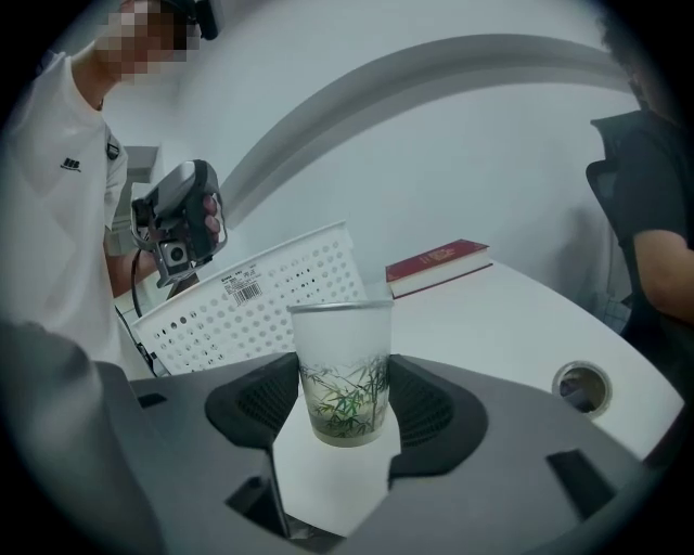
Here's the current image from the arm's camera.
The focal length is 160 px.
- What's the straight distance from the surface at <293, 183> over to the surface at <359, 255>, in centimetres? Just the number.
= 49.1
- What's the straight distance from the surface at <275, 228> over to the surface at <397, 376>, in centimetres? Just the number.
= 95.3
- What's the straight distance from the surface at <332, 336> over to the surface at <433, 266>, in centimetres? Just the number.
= 41.0
